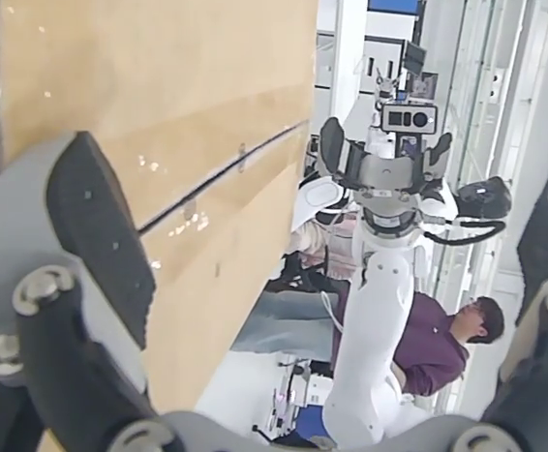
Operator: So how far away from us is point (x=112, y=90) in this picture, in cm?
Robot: Approximately 12.4 cm
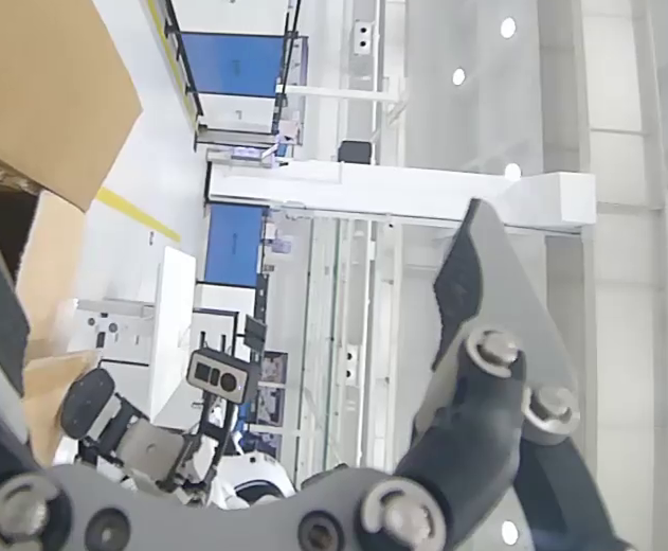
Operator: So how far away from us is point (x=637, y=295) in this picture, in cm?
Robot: Approximately 492.6 cm
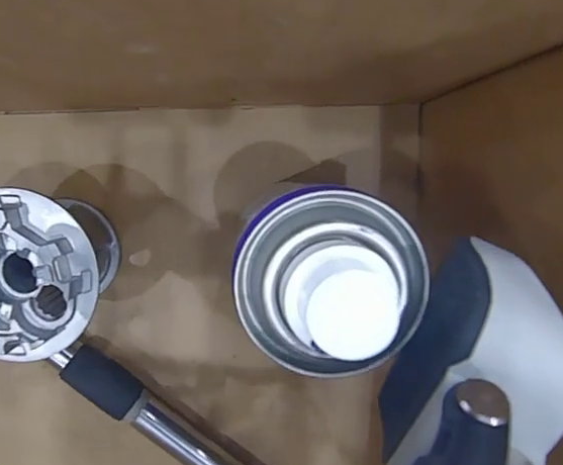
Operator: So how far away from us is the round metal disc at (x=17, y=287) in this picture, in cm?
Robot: Approximately 15.0 cm
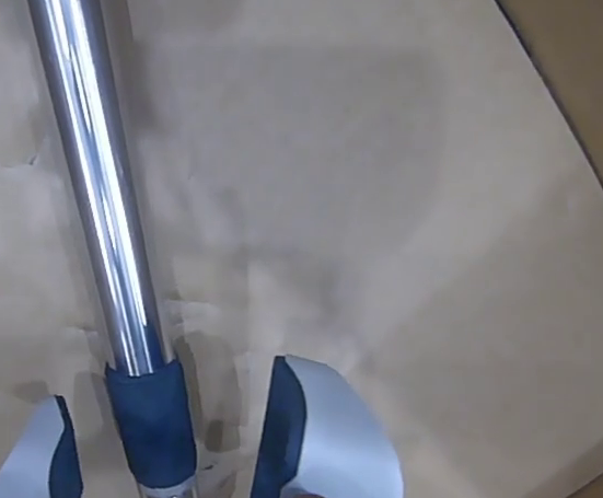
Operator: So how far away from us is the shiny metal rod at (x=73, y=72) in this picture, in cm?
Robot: Approximately 9.9 cm
